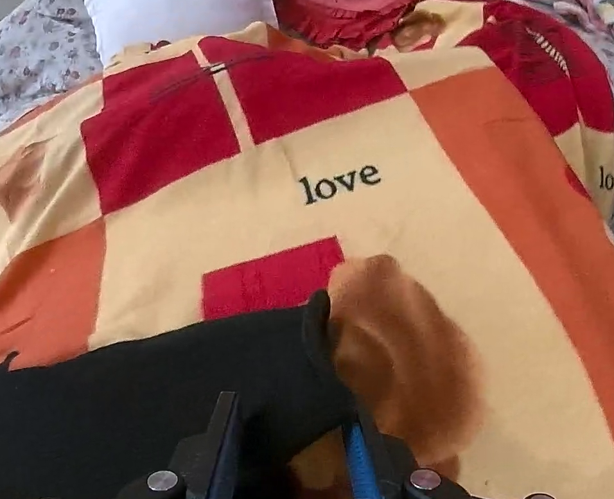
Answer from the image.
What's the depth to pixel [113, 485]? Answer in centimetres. The camera is 13.5 cm from pixel [113, 485].
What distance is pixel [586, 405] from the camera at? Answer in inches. It's roughly 5.3 in from the lens.
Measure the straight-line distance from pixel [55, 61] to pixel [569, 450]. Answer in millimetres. roughly 1090 mm
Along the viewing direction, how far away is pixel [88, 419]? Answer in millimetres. About 157 mm.
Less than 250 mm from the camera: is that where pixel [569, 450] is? Yep.
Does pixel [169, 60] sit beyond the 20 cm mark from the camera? Yep.
